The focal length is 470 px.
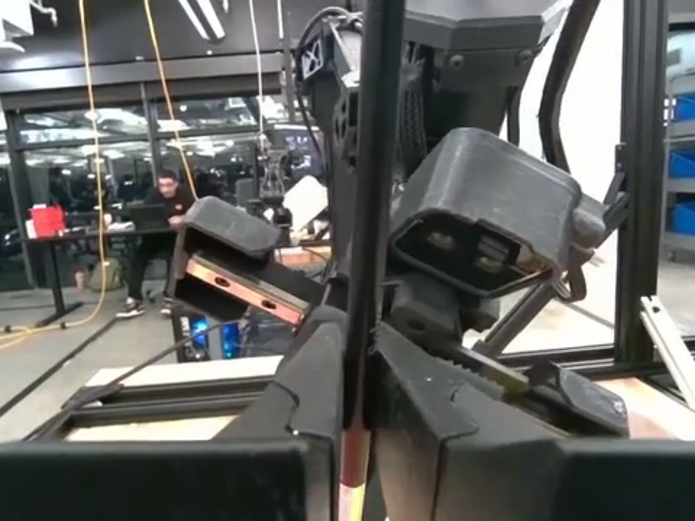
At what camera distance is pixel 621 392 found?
59.0cm

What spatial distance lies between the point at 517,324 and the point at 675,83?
4617 mm

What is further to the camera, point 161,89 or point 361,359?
point 161,89

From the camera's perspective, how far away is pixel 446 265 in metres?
0.169

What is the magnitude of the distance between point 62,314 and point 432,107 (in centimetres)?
462.5

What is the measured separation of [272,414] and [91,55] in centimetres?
497.2

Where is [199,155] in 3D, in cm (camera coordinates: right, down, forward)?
(-137.6, -97.1, 425.5)

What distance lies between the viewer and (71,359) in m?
3.069

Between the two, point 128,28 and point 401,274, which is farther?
point 128,28

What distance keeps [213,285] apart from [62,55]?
16.570ft

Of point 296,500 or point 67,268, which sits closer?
point 296,500

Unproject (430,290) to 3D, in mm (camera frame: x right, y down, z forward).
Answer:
(30, 11, 176)

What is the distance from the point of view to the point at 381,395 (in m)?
0.084

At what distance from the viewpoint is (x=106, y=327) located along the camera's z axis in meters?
3.611

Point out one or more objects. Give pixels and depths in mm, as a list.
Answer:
- dark handle (377,174): 78 mm

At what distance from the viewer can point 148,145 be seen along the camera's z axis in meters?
4.245

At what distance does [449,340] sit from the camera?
0.176m

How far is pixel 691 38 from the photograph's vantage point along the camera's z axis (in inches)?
160.13
